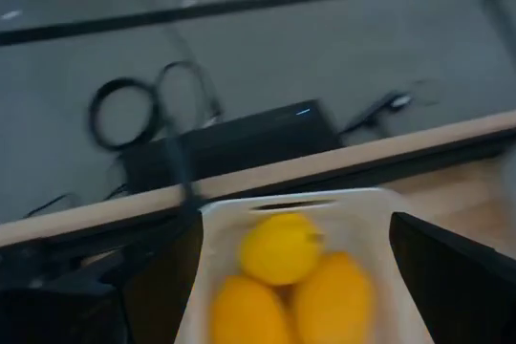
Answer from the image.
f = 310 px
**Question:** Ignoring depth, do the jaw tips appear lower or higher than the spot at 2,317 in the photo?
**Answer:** The jaw tips are higher in the photo.

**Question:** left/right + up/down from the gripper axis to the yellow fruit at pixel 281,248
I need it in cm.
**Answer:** The gripper should go 0.6 cm to the left and 5.7 cm down.

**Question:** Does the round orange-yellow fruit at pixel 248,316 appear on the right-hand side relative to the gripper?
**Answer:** No.

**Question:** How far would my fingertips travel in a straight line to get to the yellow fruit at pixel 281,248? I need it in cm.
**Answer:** Around 9.5 cm, I'd say.

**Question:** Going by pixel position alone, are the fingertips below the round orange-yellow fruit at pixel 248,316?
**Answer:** No.

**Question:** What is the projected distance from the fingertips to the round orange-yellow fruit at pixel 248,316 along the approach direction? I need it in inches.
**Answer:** Roughly 2.2 in ahead of the tips.

